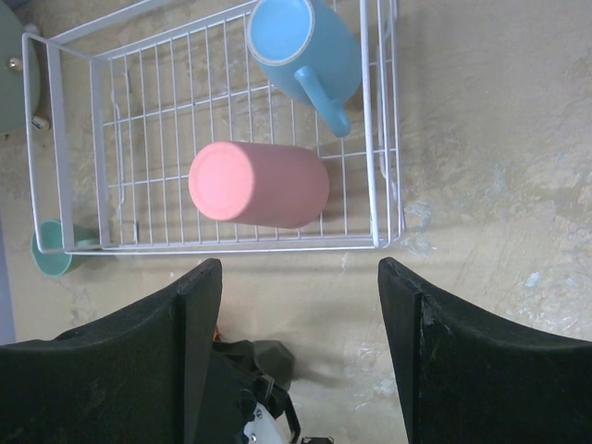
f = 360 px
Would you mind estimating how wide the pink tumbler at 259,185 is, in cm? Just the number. 6.8
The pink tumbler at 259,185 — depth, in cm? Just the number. 27.7
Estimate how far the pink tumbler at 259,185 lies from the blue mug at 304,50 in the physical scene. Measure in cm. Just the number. 10.6
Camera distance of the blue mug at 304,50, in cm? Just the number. 26.8
